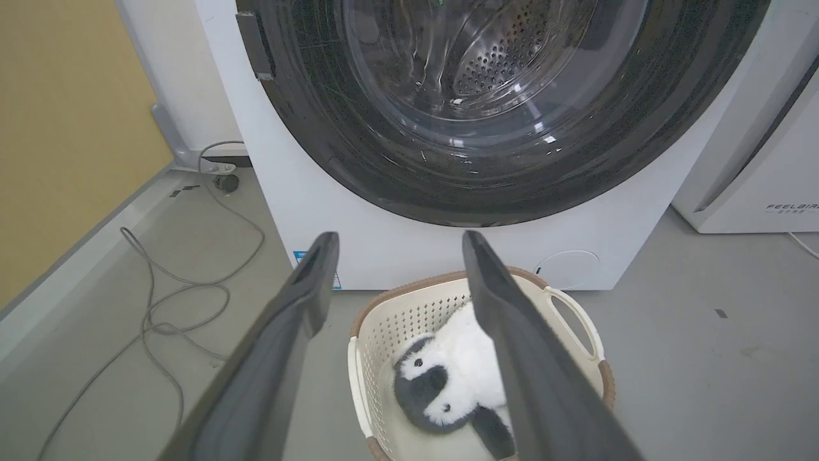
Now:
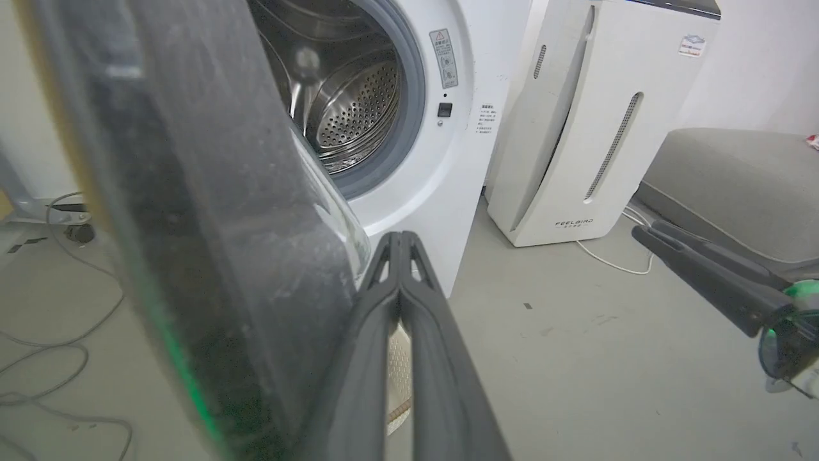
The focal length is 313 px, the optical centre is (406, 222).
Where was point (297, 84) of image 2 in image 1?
[438, 18]
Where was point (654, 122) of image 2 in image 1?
out of view
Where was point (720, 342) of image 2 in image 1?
out of view
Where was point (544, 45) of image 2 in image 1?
out of view
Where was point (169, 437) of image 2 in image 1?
[297, 394]
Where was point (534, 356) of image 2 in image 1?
[734, 384]
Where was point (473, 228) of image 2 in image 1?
hidden
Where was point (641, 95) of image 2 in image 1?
out of view
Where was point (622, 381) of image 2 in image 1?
out of view
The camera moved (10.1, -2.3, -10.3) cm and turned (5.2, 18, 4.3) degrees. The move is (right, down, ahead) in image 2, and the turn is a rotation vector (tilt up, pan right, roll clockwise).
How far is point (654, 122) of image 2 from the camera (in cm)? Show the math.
Match in image 1: out of view, so can't triangulate
Estimated depth ~ 80.5 cm
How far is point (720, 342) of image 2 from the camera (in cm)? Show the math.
Match in image 1: out of view, so can't triangulate
Estimated depth ~ 78.2 cm
